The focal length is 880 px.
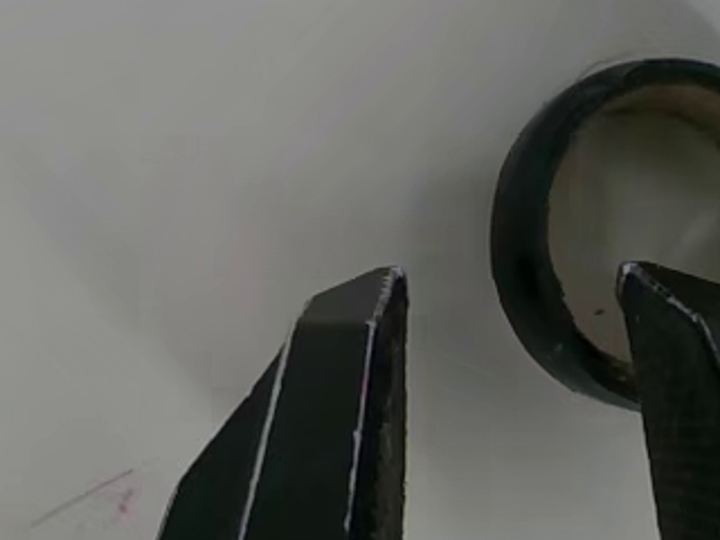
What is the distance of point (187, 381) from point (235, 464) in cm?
3.5

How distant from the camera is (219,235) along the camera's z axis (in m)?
0.10

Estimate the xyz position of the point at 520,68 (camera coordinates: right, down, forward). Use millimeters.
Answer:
(20, -25, 106)

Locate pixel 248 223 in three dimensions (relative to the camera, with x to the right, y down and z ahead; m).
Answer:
(-0.013, -0.005, 0.102)

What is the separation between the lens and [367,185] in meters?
0.10

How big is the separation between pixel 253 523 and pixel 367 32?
0.06 metres

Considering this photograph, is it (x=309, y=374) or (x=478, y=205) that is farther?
(x=478, y=205)

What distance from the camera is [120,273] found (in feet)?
0.33

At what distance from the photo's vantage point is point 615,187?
11.0cm

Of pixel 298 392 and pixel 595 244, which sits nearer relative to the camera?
pixel 298 392

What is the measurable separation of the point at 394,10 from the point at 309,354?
48 millimetres

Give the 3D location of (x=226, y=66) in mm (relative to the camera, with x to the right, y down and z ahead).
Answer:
(-15, -24, 102)

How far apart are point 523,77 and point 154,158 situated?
0.04 metres

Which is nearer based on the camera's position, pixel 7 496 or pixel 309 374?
pixel 309 374

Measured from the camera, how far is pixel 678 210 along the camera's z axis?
0.11 metres

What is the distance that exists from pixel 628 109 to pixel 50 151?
6.9 centimetres

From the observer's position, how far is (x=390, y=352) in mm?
81

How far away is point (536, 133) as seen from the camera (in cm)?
10.1

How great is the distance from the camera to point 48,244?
0.10 metres

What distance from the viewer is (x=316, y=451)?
0.07m
